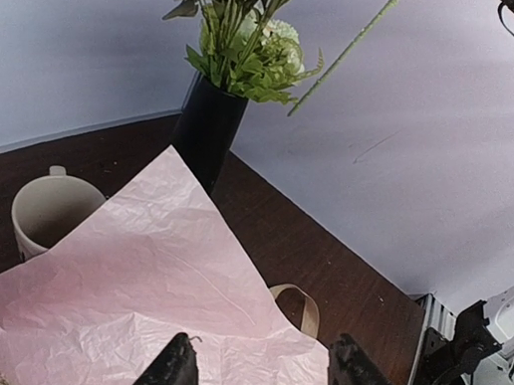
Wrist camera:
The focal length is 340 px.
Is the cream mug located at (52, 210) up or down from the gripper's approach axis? down
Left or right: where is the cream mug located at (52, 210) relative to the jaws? left
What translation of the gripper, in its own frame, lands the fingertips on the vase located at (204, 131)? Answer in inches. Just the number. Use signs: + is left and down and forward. 3.1, 1.7, 14.5
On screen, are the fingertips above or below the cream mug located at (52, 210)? Below.
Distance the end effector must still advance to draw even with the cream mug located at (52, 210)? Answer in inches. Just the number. 7.1
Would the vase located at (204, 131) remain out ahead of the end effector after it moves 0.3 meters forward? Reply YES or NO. YES.
